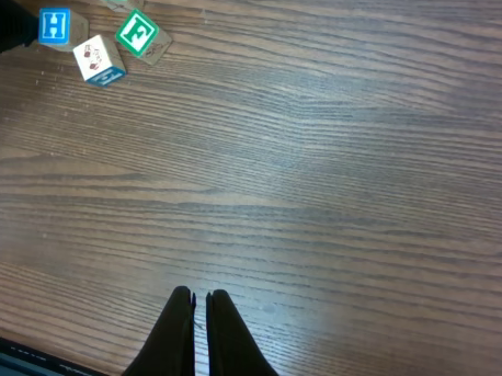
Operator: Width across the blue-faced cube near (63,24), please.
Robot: 4.2 cm
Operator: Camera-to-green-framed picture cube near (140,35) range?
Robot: 29.1 cm
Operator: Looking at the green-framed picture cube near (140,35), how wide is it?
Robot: 4.0 cm
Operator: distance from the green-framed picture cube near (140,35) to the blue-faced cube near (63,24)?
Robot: 6.9 cm
